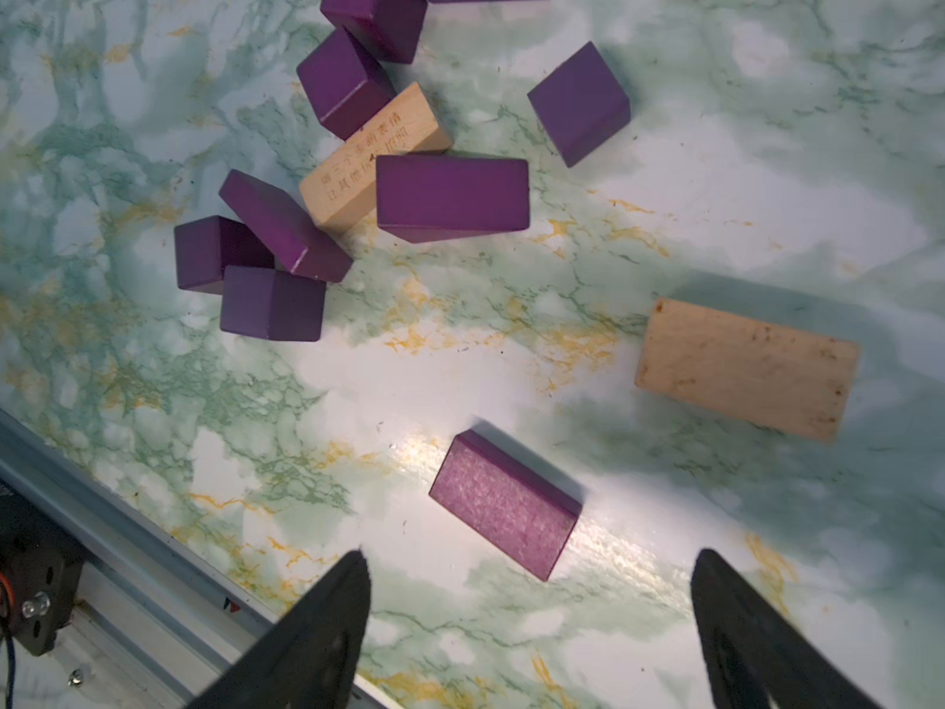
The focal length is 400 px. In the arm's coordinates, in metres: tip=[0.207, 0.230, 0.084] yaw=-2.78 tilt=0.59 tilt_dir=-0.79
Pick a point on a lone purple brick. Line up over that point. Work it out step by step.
Lone purple brick: at (507, 503)
Going straight down, the gripper lands at: (566, 492)
Offset right in the image ≈ -0.024 m
Offset up in the image ≈ -0.004 m
Image right, in the arm's axes = (cos(yaw), sin(yaw)) = (cos(-2.78), sin(-2.78)) = (-0.935, -0.354)
Image up, in the arm's axes = (-sin(yaw), cos(yaw)) = (0.354, -0.935)
Move = offset right × image right + offset up × image up = -0.024 × (-0.935, -0.354) + (-0.004) × (0.354, -0.935) = (0.021, 0.012) m
New position = tip + move = (0.207, 0.230) + (0.021, 0.012) = (0.228, 0.242) m
Distance to move = √(0.021² + 0.012²) = 0.024 m
Lined up already (within 0.02 m)? 0.024 ≥ 0.02, so no
